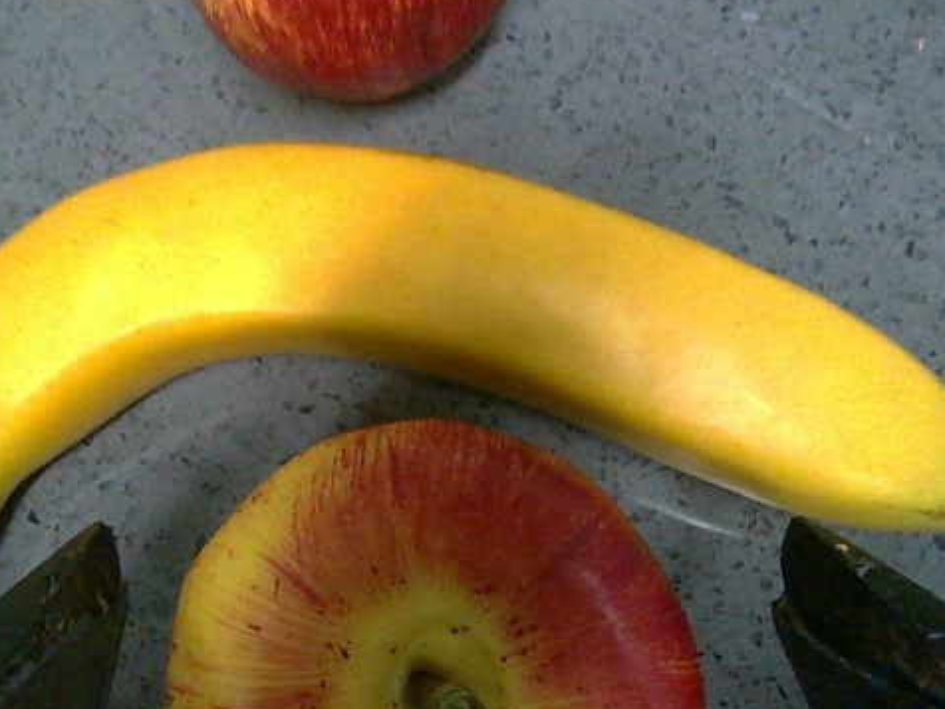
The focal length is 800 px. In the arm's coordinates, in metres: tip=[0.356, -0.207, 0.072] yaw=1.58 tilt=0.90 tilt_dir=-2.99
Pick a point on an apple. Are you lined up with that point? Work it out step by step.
Apple: at (431, 636)
Going straight down, the gripper lands at: (431, 532)
Error right in the picture ≈ 0.001 m
Error up in the picture ≈ -0.013 m
Picture right, in the arm's axes = (cos(yaw), sin(yaw)) = (cos(1.58), sin(1.58)) = (-0.009, 1.000)
Picture up, in the arm's axes = (-sin(yaw), cos(yaw)) = (-1.000, -0.009)
Move = error right × picture right + error up × picture up = 0.001 × (-0.009, 1.000) + (-0.013) × (-1.000, -0.009) = (0.013, 0.001) m
New position = tip + move = (0.356, -0.207) + (0.013, 0.001) = (0.369, -0.206) m
Distance to move = √(0.013² + 0.001²) = 0.013 m
Lined up (within 0.02 m)? 0.013 < 0.02, so yes
